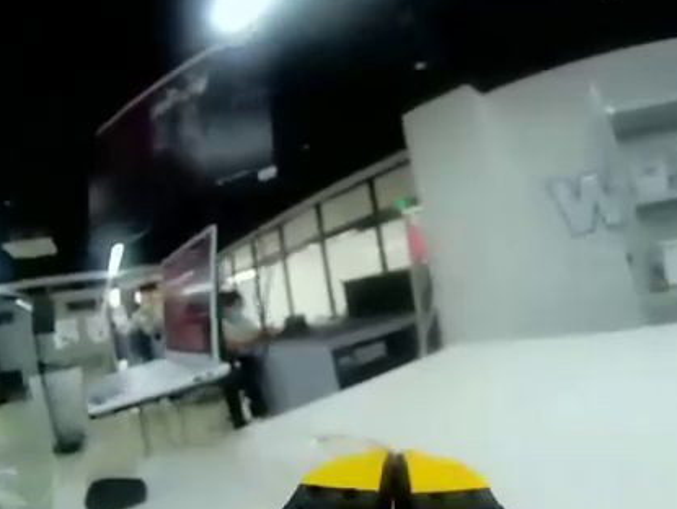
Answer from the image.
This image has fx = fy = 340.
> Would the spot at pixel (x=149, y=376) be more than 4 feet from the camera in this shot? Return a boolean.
false
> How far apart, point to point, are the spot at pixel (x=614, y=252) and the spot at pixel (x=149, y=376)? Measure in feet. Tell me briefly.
distance from the spot at pixel (x=614, y=252) to the spot at pixel (x=149, y=376) is roughly 8.8 feet
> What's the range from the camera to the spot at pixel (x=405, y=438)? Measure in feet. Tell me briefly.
The spot at pixel (x=405, y=438) has a depth from the camera of 1.5 feet.
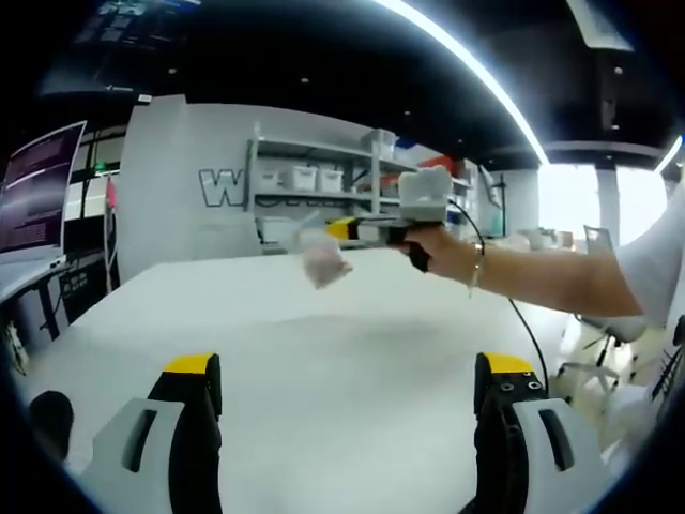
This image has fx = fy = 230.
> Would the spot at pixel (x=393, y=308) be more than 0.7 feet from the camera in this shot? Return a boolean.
true
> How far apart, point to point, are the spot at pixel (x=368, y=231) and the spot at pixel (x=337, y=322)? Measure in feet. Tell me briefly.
distance from the spot at pixel (x=368, y=231) to the spot at pixel (x=337, y=322) is roughly 0.5 feet
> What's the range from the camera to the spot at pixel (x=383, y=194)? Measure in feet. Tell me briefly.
The spot at pixel (x=383, y=194) has a depth from the camera of 10.5 feet.
